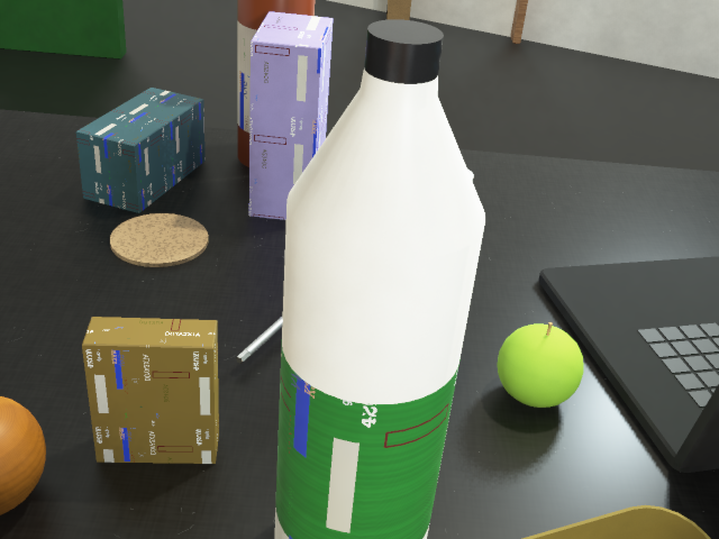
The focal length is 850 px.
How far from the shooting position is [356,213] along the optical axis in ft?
1.12

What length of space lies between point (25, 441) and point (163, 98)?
18.41 inches

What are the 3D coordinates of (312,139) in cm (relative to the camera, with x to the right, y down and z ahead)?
(-4.2, -11.8, 77.1)

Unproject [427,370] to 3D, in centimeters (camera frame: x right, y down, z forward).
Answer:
(3.0, 4.5, 38.0)

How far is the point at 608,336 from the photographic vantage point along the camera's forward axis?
2.240 feet

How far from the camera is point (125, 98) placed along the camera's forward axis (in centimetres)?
270.3

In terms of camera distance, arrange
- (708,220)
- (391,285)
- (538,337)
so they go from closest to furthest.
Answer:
(391,285), (538,337), (708,220)

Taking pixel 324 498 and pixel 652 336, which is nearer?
pixel 324 498

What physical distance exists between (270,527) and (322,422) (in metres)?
0.15

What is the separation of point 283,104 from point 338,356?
42.9 cm

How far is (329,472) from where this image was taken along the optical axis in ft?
1.35

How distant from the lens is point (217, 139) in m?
0.96

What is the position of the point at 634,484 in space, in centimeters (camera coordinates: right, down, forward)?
(18.3, 14.3, 56.6)

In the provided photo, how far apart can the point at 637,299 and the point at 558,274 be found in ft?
0.23

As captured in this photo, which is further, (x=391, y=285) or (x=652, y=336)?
(x=652, y=336)

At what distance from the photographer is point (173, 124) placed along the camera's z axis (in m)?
0.83

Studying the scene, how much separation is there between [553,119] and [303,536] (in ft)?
8.41

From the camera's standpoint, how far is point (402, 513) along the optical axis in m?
0.43

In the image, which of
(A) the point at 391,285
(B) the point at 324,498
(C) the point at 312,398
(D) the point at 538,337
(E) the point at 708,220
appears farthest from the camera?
(E) the point at 708,220

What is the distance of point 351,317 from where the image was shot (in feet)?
1.18

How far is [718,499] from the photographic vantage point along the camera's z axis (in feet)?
1.84

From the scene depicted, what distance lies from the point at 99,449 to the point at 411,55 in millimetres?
344

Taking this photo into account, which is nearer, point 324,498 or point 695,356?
point 324,498
